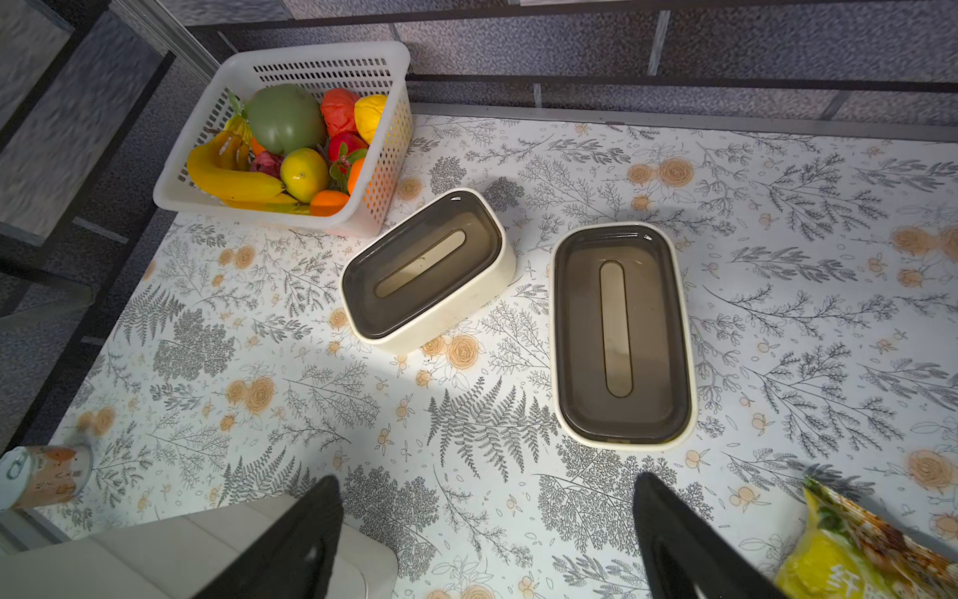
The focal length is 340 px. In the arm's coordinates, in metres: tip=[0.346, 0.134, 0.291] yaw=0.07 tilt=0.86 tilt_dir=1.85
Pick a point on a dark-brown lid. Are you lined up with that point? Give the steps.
Dark-brown lid: pixel (620, 333)
Spot straight below the gripper: (548, 458)
Gap right in the picture ≈ 0.075 m
Gap up in the picture ≈ 0.100 m
Picture right, in the arm's axes = (cos(yaw), sin(yaw)) = (cos(0.07), sin(0.07)) = (0.998, 0.070)
Picture up, in the arm's axes = (-sin(yaw), cos(yaw)) = (-0.070, 0.998)
Move = gap right × picture right + gap up × picture up = 0.075 × (0.998, 0.070) + 0.100 × (-0.070, 0.998) = (0.068, 0.105) m
Target = tip + move = (0.346, 0.134) + (0.068, 0.105) = (0.414, 0.239) m
Length of the move = √(0.068² + 0.105²) = 0.125 m
Lined up (within 0.02 m)? 0.125 ≥ 0.02, so no
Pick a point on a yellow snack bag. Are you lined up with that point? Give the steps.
Yellow snack bag: pixel (853, 558)
Spot straight below the gripper: (548, 458)
Gap right in the picture ≈ 0.217 m
Gap up in the picture ≈ -0.058 m
Picture right, in the arm's axes = (cos(yaw), sin(yaw)) = (cos(0.07), sin(0.07)) = (0.998, 0.070)
Picture up, in the arm's axes = (-sin(yaw), cos(yaw)) = (-0.070, 0.998)
Move = gap right × picture right + gap up × picture up = 0.217 × (0.998, 0.070) + (-0.058) × (-0.070, 0.998) = (0.221, -0.043) m
Target = tip + move = (0.346, 0.134) + (0.221, -0.043) = (0.567, 0.091) m
Length of the move = √(0.221² + (-0.043)²) = 0.225 m
Lined up (within 0.02 m)? 0.225 ≥ 0.02, so no
